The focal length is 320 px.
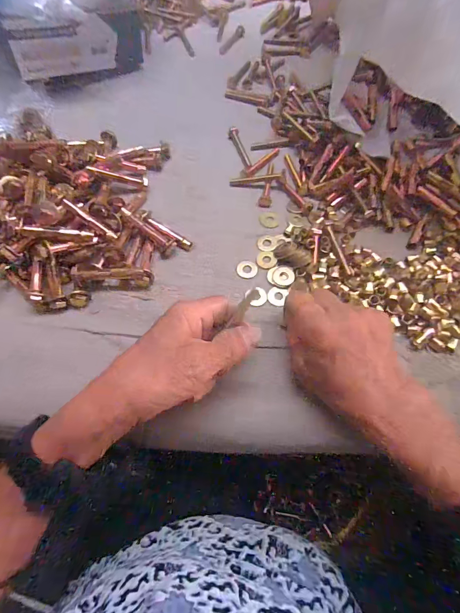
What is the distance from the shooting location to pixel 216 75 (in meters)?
0.459

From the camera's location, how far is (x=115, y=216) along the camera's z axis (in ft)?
1.044

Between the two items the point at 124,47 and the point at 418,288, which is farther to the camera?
the point at 124,47

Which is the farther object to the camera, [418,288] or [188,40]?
[188,40]

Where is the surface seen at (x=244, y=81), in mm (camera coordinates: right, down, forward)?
(20, -312, 443)

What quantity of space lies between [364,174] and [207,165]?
190 millimetres

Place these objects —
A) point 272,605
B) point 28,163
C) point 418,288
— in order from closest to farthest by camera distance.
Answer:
point 272,605 < point 418,288 < point 28,163

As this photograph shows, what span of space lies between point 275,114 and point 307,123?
0.047 m

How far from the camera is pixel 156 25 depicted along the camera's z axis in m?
0.491

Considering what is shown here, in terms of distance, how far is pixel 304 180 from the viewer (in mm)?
364

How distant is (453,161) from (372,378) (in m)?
0.274

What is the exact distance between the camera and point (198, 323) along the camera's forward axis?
219 millimetres

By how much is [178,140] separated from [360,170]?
9.36 inches

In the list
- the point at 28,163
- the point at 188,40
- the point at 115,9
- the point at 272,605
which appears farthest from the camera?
the point at 188,40

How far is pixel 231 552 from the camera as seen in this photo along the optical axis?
0.923 ft

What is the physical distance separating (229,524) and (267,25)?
67.4 cm

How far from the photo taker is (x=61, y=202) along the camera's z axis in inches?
11.44

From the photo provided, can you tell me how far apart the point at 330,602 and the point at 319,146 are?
432 mm

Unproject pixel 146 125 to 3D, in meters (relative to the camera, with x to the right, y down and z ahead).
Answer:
(-0.112, -0.244, 0.431)

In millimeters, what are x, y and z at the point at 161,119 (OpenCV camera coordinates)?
(-94, -256, 437)

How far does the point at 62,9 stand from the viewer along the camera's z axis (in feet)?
1.166

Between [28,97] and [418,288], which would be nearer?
[418,288]

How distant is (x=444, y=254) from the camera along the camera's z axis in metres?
0.312
